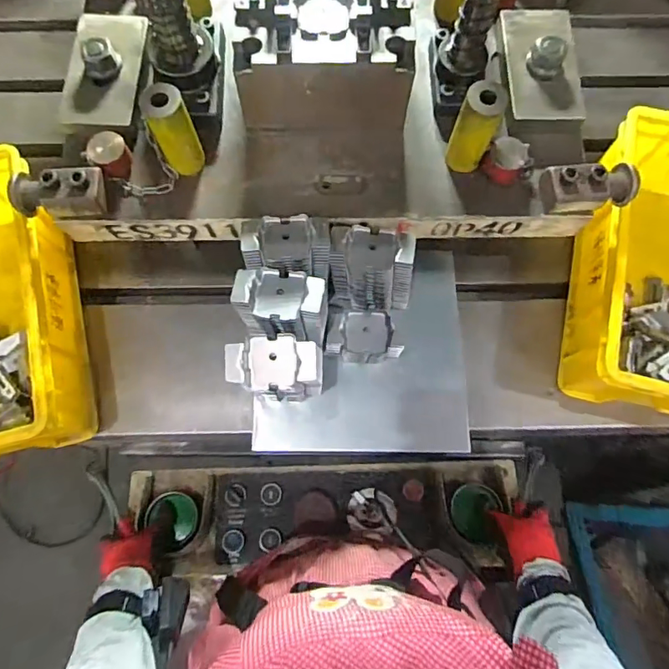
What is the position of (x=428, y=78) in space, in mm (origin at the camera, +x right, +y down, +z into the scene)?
(111, -302, 589)

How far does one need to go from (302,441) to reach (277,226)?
0.861 feet

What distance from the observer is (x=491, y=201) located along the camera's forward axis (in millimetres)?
647

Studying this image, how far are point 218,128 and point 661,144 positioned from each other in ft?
1.808

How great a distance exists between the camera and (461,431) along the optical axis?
0.615 metres

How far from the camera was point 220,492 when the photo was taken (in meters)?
0.726

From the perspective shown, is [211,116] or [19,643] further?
[19,643]

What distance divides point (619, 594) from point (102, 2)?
5.413 ft

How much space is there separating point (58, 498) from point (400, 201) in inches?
61.86

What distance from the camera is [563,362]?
0.632m

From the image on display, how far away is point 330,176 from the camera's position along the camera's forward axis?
0.573m

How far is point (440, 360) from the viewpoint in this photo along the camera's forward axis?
2.051ft

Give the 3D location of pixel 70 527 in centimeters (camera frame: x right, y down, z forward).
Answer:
(-84.7, 61.9, 160.5)

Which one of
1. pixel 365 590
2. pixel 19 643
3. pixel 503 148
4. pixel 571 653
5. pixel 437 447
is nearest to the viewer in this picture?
pixel 365 590

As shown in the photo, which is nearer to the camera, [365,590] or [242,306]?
[365,590]

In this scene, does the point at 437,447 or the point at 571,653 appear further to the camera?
the point at 437,447

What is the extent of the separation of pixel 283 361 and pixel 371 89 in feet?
1.044

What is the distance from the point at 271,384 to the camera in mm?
502

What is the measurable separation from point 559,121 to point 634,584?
1270 millimetres

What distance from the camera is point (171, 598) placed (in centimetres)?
53.8

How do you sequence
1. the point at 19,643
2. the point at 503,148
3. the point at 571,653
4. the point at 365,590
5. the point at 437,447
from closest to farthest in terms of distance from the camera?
1. the point at 365,590
2. the point at 571,653
3. the point at 503,148
4. the point at 437,447
5. the point at 19,643

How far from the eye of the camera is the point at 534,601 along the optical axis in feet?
1.716

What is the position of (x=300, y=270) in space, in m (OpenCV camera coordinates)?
(-0.036, -0.068, 0.529)
